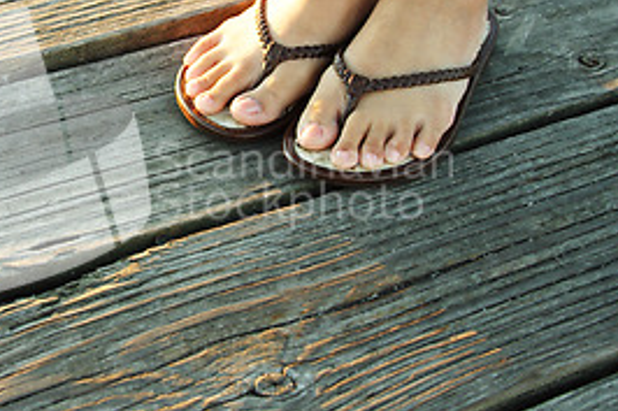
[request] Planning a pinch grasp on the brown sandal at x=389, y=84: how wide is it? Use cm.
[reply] 9.5 centimetres.
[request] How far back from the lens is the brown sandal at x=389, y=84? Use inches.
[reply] 36.8 inches.
